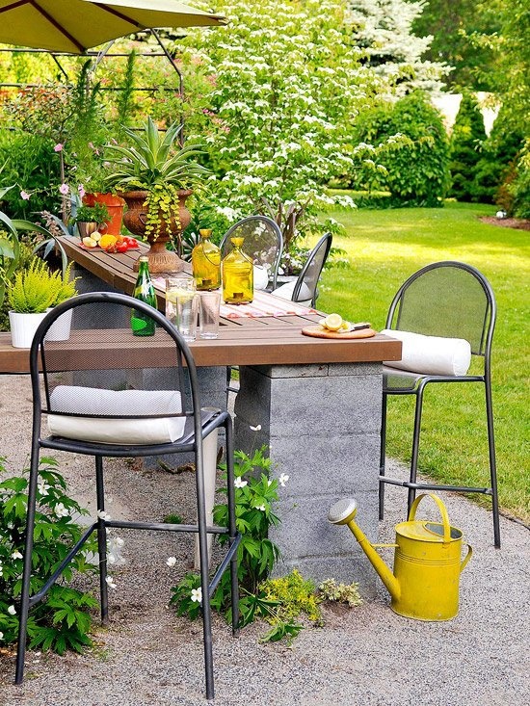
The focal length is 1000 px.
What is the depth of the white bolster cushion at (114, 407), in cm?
255.3
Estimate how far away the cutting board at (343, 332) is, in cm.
304.8
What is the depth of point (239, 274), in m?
3.725
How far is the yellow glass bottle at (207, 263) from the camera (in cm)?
386.5
